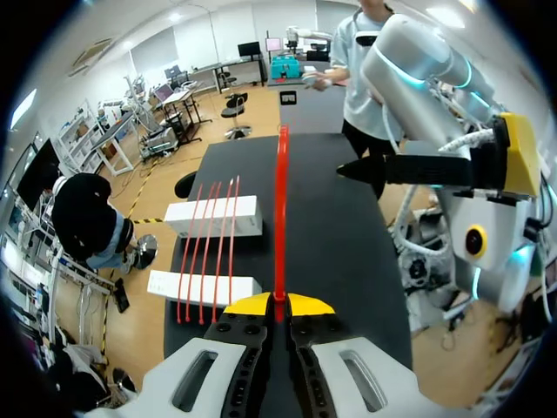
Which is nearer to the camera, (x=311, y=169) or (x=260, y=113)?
(x=311, y=169)

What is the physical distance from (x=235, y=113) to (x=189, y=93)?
757 mm

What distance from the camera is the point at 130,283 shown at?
3.976ft

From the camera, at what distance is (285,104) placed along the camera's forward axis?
1551mm

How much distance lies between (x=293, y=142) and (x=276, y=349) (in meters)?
0.790

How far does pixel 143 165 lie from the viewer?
2.201 m

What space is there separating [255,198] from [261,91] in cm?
395.1

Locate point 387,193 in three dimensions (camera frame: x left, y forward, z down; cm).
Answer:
(-102.7, 158.7, -21.1)

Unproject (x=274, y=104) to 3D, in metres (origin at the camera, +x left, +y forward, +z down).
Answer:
(0.139, 2.821, -1.937)

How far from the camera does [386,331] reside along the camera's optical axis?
1.152 feet

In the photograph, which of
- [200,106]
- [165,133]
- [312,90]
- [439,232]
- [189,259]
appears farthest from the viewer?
[200,106]

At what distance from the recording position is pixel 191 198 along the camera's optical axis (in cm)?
64.8

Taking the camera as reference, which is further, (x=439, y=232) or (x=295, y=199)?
(x=439, y=232)

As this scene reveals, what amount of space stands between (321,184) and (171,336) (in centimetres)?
69.4

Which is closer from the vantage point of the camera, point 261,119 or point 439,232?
point 439,232

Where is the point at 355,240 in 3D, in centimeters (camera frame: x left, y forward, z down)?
(-21.4, 50.8, 7.5)

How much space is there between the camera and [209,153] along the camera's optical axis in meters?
0.800

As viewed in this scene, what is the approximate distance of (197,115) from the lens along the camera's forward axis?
8.420ft

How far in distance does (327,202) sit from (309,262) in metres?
0.215

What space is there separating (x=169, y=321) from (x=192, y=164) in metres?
2.087

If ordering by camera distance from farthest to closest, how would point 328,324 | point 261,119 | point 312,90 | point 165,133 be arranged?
point 261,119, point 165,133, point 312,90, point 328,324

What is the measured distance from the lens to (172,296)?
336 mm

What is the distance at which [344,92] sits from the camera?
1411 millimetres
